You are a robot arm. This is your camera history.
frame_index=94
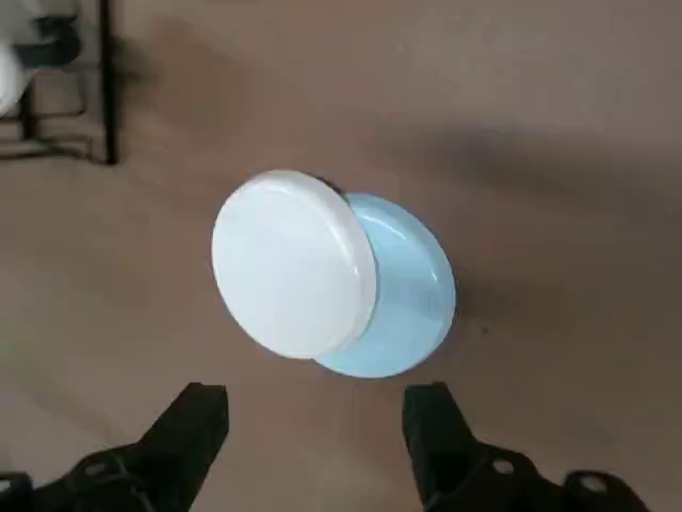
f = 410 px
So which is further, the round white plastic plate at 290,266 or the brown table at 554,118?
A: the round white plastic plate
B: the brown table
A
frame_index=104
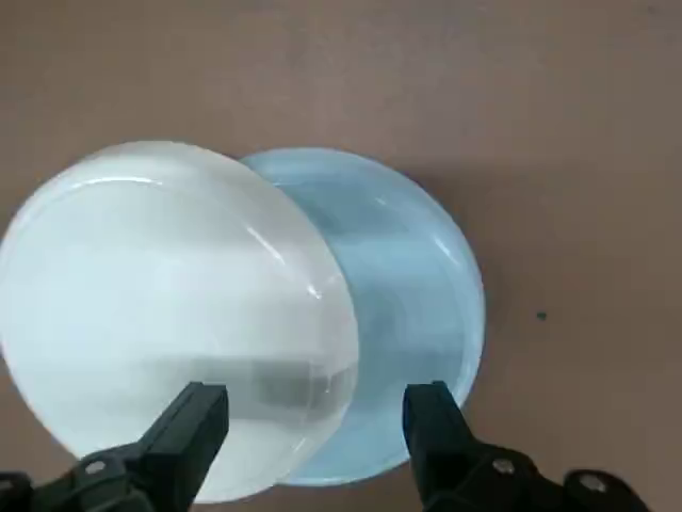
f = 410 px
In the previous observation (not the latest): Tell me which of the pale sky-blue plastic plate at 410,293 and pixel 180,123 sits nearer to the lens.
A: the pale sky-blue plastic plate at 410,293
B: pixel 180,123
A
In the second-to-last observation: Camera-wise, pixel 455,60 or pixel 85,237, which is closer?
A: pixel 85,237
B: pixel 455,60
B
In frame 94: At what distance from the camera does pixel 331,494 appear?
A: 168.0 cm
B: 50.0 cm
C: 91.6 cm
B
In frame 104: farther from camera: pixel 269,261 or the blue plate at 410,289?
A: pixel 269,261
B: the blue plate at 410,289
B
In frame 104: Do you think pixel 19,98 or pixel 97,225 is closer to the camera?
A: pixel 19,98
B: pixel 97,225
B
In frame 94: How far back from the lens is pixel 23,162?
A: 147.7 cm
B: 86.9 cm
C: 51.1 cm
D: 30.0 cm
C
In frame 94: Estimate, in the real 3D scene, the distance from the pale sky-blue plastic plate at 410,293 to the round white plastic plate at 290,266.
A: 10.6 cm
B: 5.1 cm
A
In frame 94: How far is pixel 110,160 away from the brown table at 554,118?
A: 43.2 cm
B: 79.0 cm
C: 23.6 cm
A
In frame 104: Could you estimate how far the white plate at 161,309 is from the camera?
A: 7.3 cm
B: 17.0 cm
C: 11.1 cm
B
